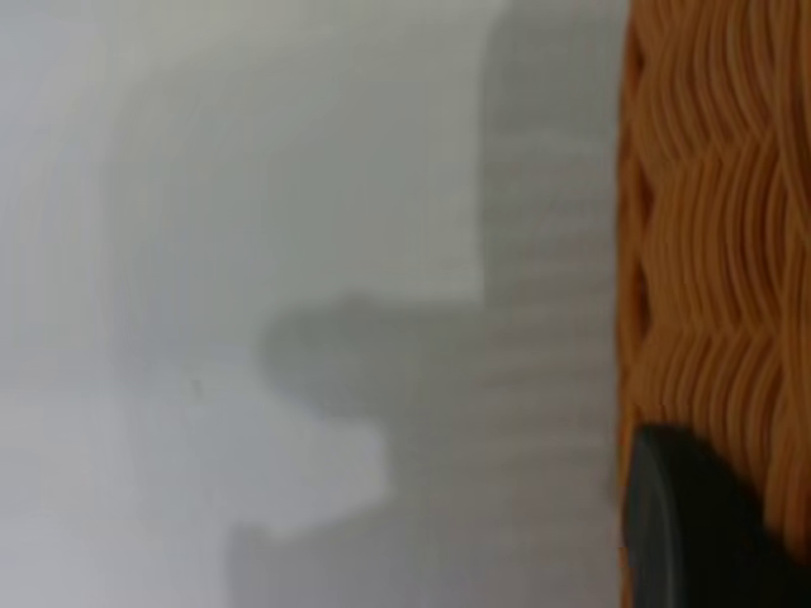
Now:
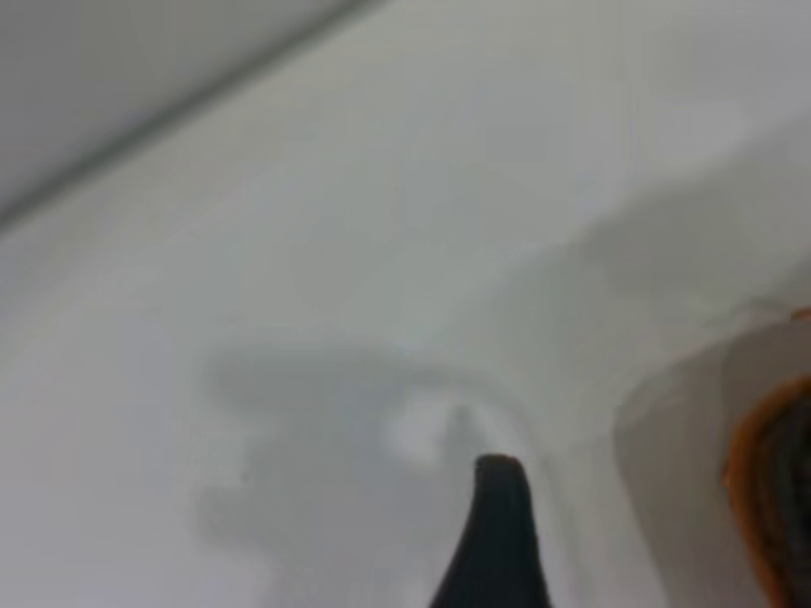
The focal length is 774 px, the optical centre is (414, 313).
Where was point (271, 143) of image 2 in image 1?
out of view
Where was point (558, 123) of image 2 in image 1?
out of view
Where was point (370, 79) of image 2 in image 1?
out of view
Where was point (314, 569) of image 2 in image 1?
out of view
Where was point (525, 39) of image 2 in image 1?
out of view
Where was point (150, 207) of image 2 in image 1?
out of view
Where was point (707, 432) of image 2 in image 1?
out of view
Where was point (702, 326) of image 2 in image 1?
out of view
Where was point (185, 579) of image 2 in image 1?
[18, 558]
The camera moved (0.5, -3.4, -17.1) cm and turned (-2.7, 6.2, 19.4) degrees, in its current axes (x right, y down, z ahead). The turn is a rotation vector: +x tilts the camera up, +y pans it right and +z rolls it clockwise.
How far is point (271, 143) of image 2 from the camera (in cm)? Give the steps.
Match in image 1: out of view, so can't triangulate
Depth by eye ~ 42.0 cm
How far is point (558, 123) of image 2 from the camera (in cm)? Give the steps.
Match in image 1: out of view, so can't triangulate
Depth by eye ~ 43.4 cm
